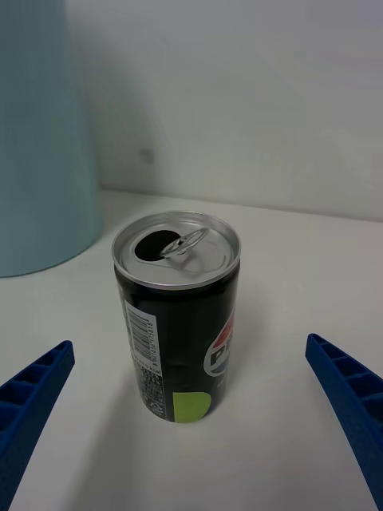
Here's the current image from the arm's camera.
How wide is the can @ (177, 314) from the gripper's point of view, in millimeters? It measures about 47 millimeters.
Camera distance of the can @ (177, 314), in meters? I'd say 0.117 meters.
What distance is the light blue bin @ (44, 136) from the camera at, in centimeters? The camera is 22.7 centimeters from the light blue bin @ (44, 136).
